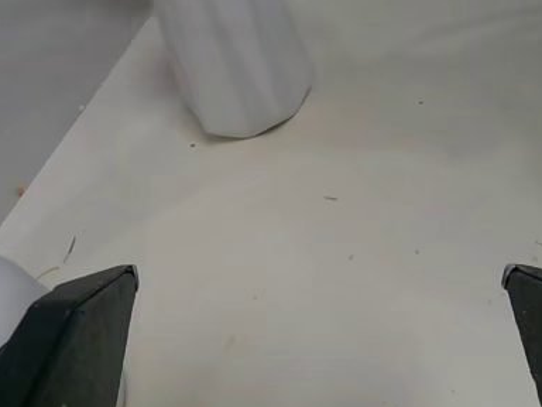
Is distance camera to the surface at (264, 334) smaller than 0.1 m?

No

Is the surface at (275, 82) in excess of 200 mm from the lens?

Yes

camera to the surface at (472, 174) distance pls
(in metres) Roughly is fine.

Its depth is about 0.26 m.

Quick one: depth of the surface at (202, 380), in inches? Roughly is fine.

About 9 in.

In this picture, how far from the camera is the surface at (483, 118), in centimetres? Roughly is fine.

28 cm or so.

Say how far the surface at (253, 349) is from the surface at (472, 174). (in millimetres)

129 mm

